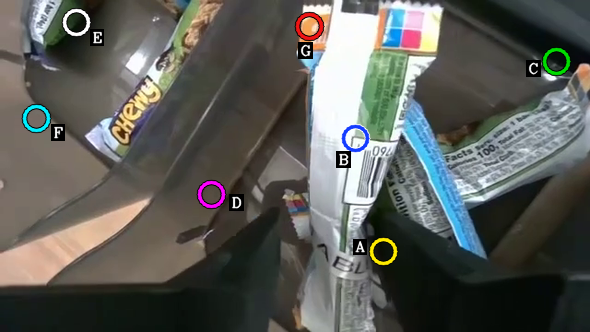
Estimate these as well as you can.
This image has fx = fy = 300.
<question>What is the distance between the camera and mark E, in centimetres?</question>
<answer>It's about 16.1 centimeters away.</answer>
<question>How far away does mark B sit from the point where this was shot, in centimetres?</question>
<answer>Somewhere near 8.9 centimeters.</answer>
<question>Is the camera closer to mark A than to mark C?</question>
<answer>Yes</answer>
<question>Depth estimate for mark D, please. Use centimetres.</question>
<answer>Around 16.2 centimeters.</answer>
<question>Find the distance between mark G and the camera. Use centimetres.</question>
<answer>9.6 centimeters.</answer>
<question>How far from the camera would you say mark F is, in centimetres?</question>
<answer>Depth: 18.3 centimeters.</answer>
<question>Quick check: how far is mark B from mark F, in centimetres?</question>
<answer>20.5 centimeters</answer>
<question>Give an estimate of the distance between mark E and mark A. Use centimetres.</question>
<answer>Straight line: 19.4 centimeters.</answer>
